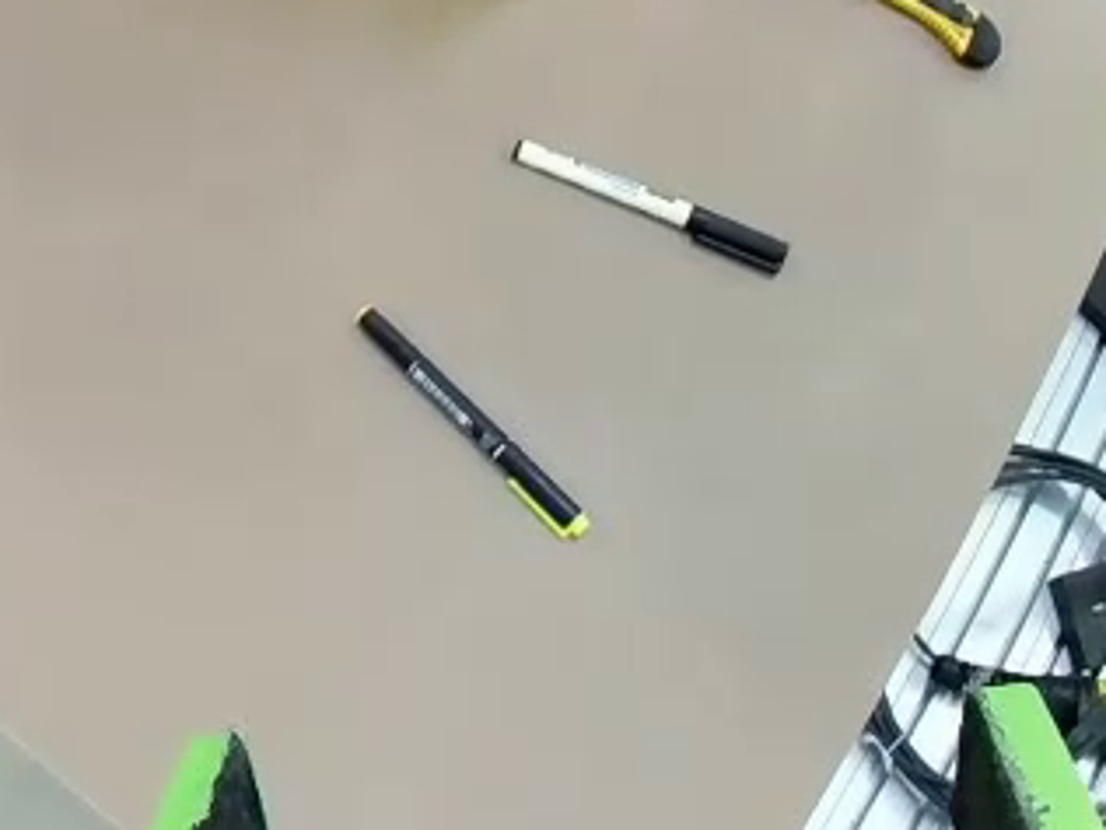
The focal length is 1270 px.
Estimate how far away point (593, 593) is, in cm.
51.5
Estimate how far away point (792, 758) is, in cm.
49.8
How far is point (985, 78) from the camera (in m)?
0.663
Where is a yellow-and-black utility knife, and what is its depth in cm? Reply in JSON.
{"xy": [967, 36], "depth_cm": 66.1}
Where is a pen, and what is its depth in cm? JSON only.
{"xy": [470, 422], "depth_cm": 53.1}
